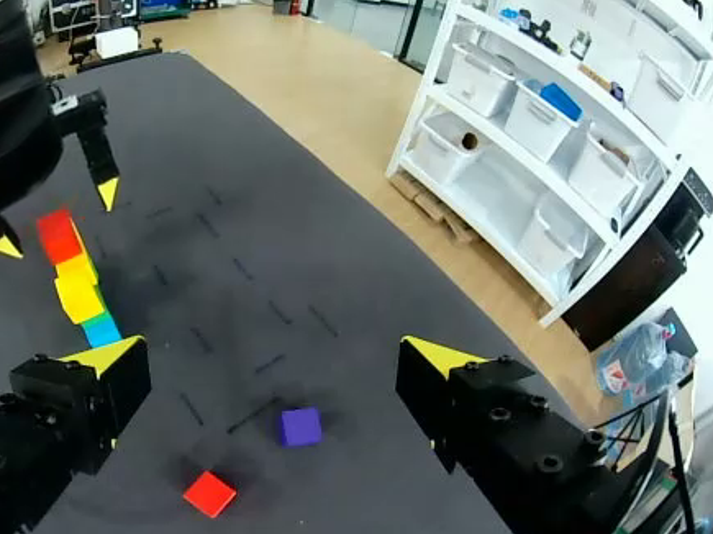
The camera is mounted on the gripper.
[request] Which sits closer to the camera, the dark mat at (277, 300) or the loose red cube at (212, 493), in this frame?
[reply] The loose red cube.
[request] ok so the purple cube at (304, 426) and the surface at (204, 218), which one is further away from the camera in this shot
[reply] The surface at (204, 218).
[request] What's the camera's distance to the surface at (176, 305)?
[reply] 32.0 centimetres.
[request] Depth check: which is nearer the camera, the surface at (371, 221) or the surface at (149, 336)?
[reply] The surface at (149, 336).
